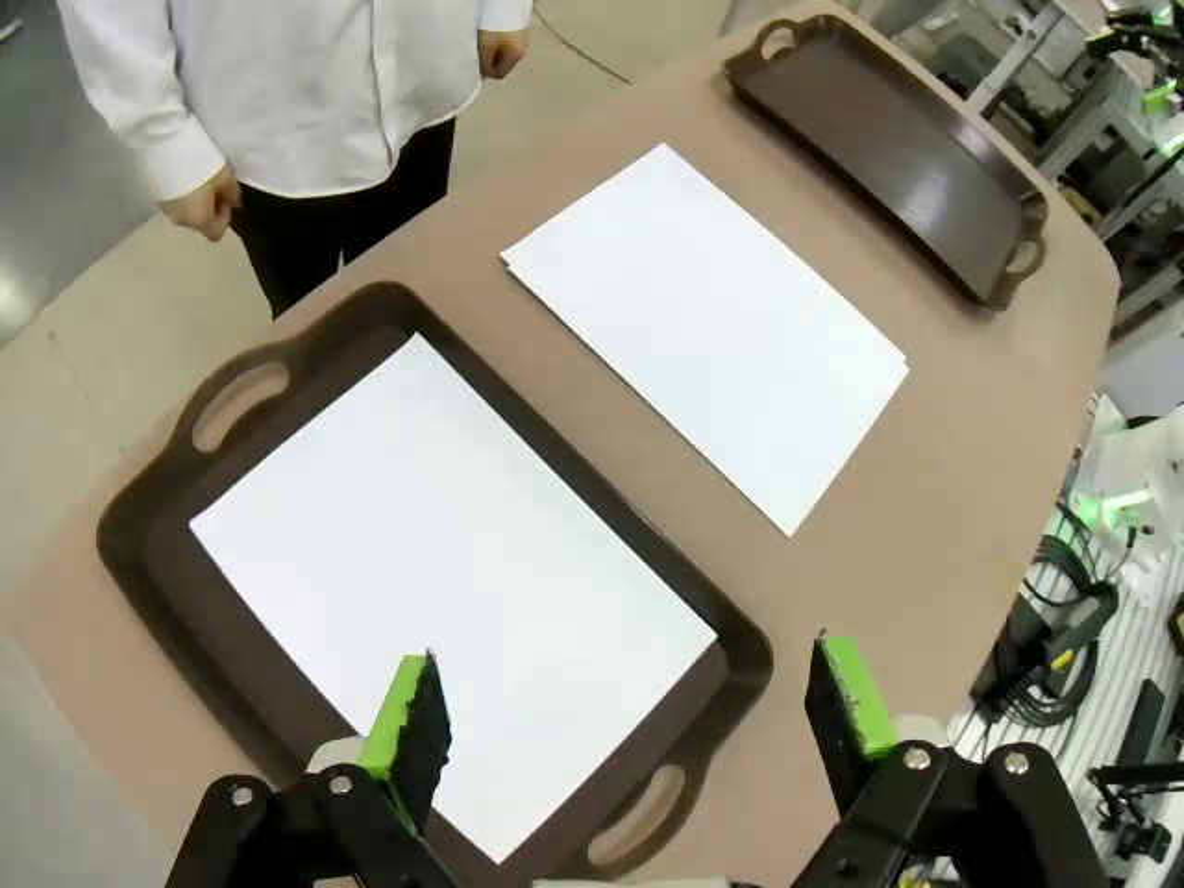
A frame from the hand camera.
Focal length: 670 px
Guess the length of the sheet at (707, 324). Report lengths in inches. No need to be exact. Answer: 12 inches
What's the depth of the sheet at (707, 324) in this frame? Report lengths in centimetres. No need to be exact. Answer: 53 centimetres
